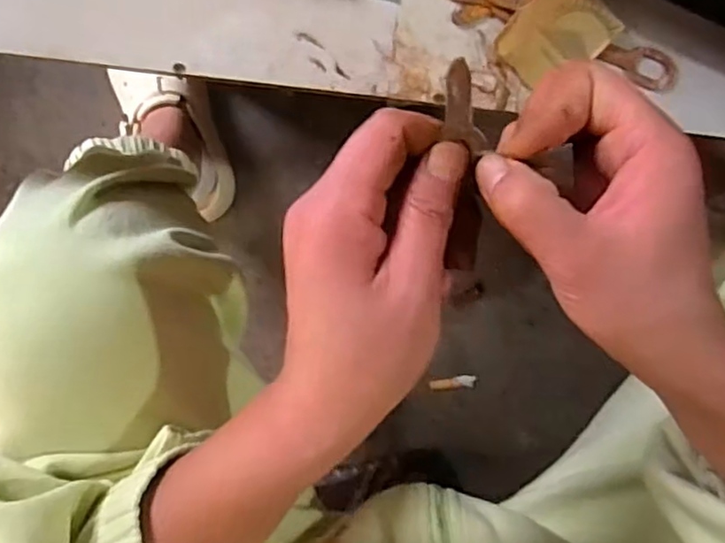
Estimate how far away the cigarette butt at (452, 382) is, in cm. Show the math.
Edge pixels: (427, 385), (477, 381)
True span: about 6.0 cm
Apparent span = sqrt((477 - 427)^2 + (385 - 381)^2) = 50 px
Focal length: about 650 px
Distance from the camera = focal length * true span / apparent span = 650 * 6.0 / 50 = 78.0 cm
